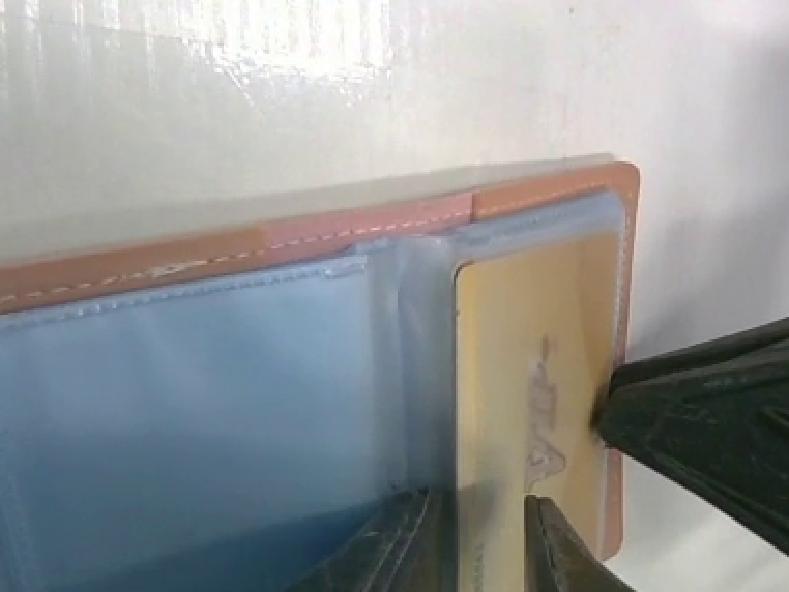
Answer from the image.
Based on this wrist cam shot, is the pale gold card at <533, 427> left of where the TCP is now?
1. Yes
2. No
2
